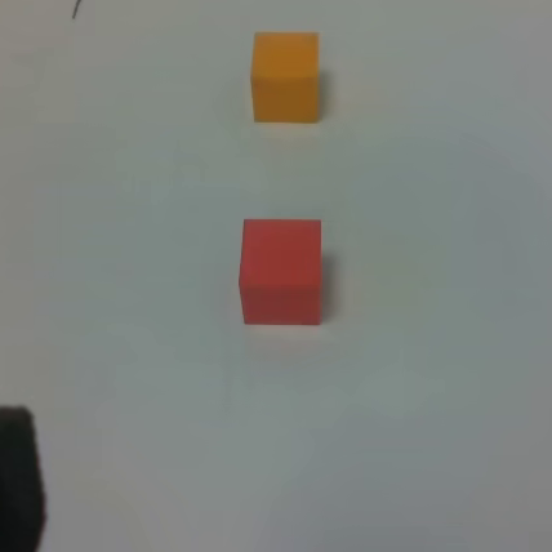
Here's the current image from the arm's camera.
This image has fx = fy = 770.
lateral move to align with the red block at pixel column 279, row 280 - 0.3 cm to the left
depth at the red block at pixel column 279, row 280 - 38.6 cm
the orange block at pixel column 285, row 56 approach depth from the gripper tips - 39.4 cm
